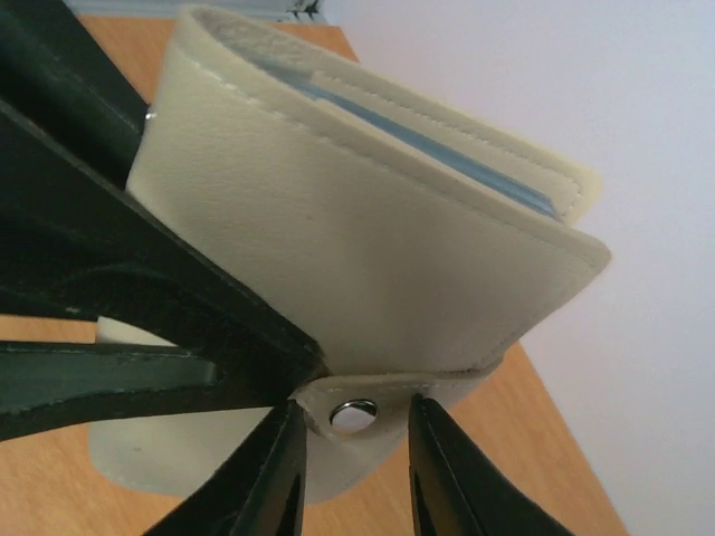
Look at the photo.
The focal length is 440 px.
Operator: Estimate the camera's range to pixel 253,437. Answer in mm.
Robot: Maybe 71 mm.
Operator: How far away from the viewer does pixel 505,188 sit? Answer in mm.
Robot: That's 73 mm.
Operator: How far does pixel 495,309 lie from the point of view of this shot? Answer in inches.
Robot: I'd say 3.0 in.
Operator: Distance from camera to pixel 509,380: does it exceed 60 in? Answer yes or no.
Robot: no
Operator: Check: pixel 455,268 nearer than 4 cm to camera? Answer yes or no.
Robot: no
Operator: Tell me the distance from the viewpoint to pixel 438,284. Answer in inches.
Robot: Somewhere near 2.8 in.
